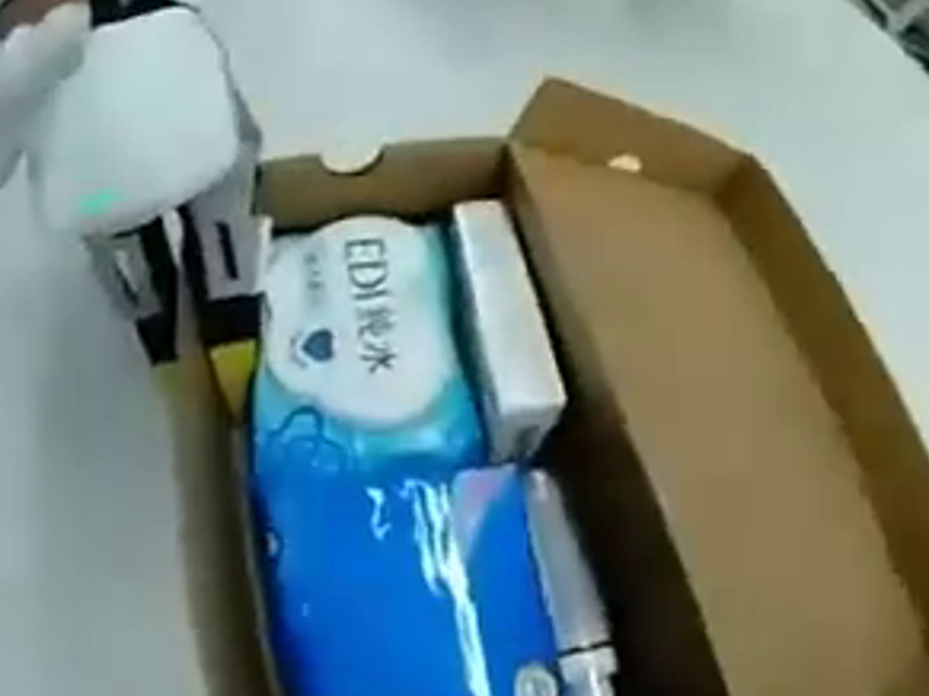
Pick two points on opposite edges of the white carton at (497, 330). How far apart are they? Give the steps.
Physical span ≈ 3.3 cm
Opposite edges: (470, 336), (545, 320)
Span in pixels = √((545 − 470)² + (336 − 320)²) = 77 px
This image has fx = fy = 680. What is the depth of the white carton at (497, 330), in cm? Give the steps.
Depth = focal length × physical span ÷ span in pixels = 680 × 3.3 ÷ 77 = 29.1 cm
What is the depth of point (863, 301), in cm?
44.1
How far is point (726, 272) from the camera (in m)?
0.343
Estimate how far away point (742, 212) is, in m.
0.373
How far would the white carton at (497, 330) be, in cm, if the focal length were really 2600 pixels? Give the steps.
Depth = focal length × physical span ÷ span in pixels = 2600 × 3.3 ÷ 77 = 111.4 cm
